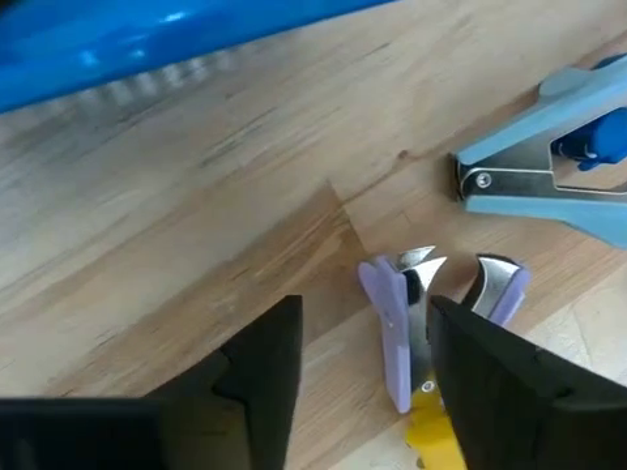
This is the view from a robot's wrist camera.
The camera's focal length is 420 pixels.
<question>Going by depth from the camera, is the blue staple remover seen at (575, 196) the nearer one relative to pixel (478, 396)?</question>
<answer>no</answer>
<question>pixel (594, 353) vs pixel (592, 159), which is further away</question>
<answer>pixel (594, 353)</answer>
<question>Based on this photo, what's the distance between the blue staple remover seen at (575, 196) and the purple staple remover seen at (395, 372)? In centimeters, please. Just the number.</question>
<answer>7.2</answer>
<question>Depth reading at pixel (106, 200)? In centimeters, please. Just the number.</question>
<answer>10.7</answer>
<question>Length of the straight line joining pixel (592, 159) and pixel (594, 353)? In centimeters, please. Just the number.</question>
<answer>7.9</answer>
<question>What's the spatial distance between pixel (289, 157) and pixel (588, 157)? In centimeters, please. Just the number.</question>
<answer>9.0</answer>
